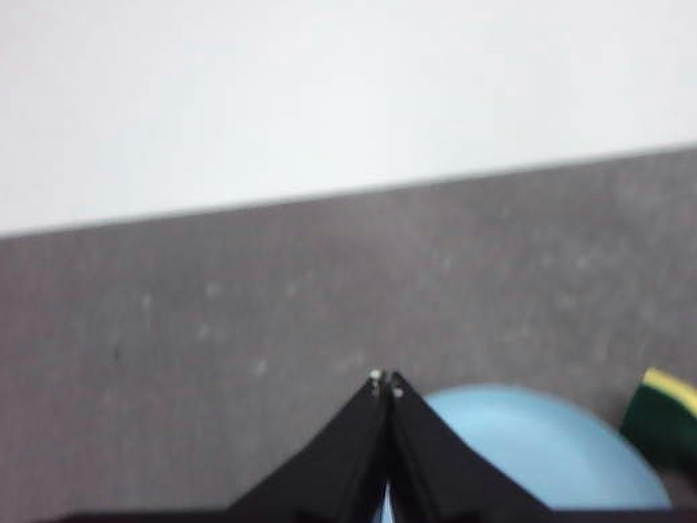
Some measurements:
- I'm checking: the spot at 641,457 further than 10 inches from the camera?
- yep
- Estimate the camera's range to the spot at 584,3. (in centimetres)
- 83.2 centimetres
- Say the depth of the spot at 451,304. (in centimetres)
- 62.7 centimetres
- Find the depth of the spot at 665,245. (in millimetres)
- 732 millimetres
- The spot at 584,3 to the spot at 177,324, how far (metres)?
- 0.684 metres
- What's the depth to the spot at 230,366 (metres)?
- 0.548 metres
